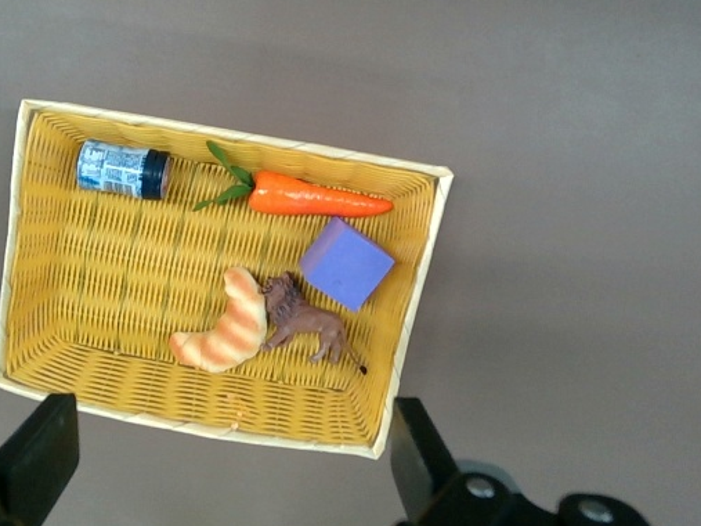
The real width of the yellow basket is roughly 383 mm.
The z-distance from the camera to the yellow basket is 555 mm.
